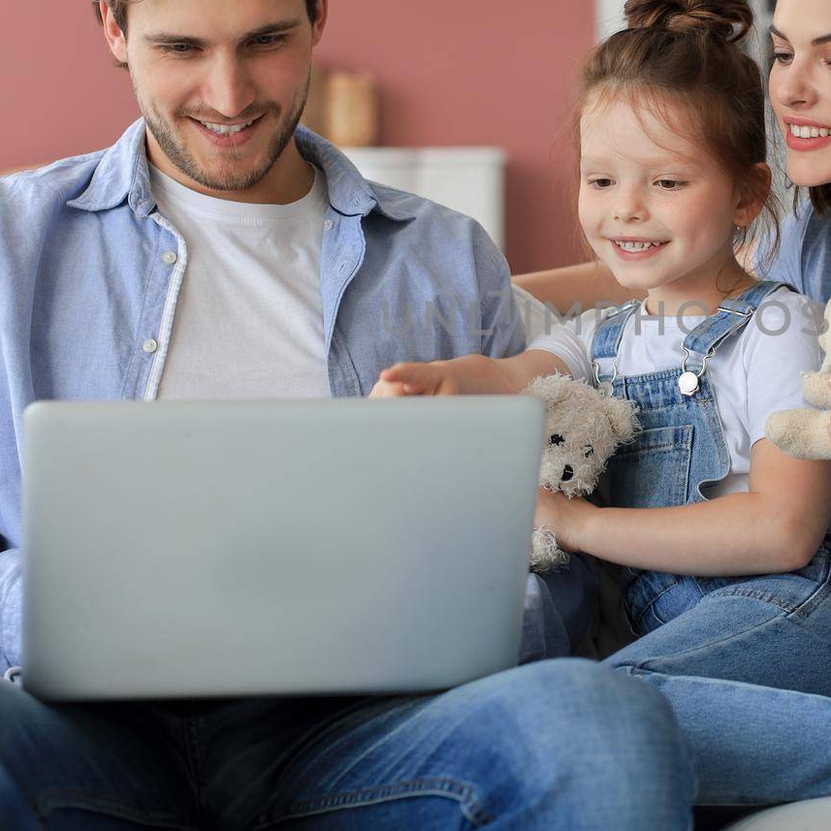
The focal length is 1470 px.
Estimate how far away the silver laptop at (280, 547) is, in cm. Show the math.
Opposite edges: (21, 553), (529, 543)
True size: about 32.4 cm
Apparent size = sqrt((529 - 21)^2 + (553 - 543)^2) = 508 px
Depth = focal length * true size / apparent size = 1470 * 32.4 / 508 = 93.8 cm
